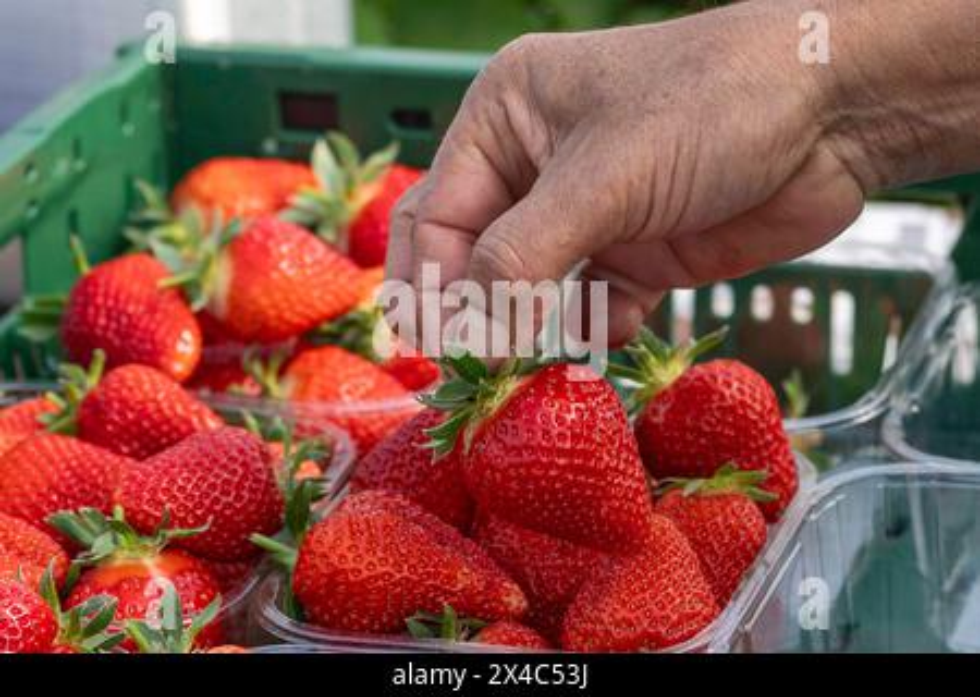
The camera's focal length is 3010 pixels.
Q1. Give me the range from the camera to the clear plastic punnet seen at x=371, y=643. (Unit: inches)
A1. 30.0 inches.

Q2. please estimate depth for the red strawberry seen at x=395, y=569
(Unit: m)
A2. 0.767 metres.

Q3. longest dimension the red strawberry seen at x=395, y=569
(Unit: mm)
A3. 57 millimetres.

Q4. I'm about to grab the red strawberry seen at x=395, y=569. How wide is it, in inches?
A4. 1.4 inches.

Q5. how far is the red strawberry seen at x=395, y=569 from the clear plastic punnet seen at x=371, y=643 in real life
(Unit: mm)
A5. 20 millimetres.

